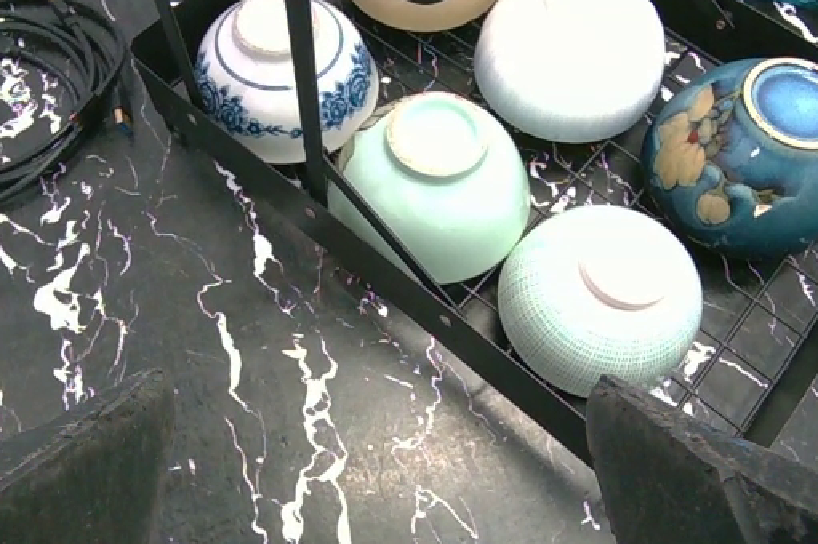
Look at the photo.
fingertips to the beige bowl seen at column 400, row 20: 37.5 cm
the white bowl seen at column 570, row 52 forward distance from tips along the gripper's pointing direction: 28.0 cm
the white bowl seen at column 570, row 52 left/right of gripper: right
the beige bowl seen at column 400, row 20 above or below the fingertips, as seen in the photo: above
